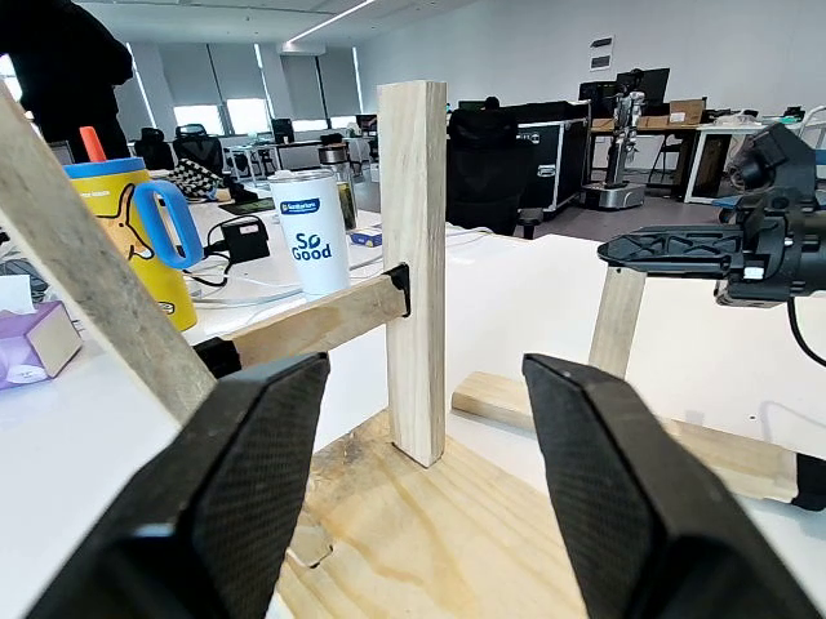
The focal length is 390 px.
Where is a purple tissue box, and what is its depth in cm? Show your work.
Pixel: (39, 342)
Edge pixels: (31, 313), (43, 379)
Size in the image = sqrt((43 - 31)^2 + (379 - 313)^2) = 67 px
Actual size: about 7.3 cm
Distance = focal length * actual size / size in the image = 390 * 7.3 / 67 = 42.5 cm
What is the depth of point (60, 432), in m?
0.349
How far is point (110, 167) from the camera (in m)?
0.415
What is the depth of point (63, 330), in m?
0.466
